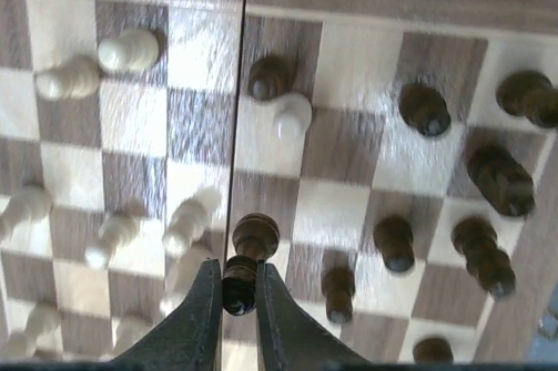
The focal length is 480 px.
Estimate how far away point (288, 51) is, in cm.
18.0
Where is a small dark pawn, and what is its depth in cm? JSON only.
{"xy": [473, 233], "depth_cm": 19.0}
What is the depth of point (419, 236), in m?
0.203
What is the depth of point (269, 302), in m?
0.106
